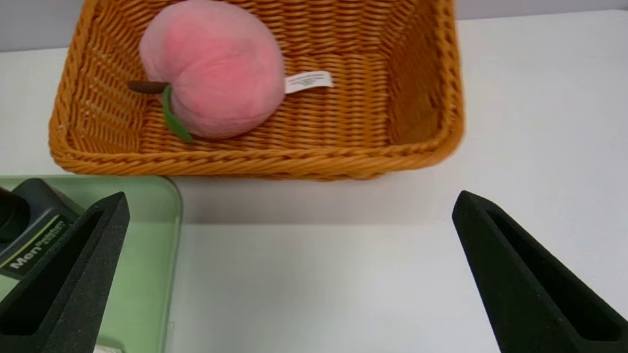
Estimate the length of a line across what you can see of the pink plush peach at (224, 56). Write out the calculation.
Real span ≈ 9.5 cm
Opposite edges: (171, 98), (265, 24)
Span in pixels = √((265 − 171)² + (98 − 24)²) = 120 px
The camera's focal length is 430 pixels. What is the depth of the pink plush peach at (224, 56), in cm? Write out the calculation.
Distance = focal length × real span / span in pixels = 430 × 9.5 / 120 = 34.0 cm
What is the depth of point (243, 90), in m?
0.32
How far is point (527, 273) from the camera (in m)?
0.09
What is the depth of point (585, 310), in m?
0.08
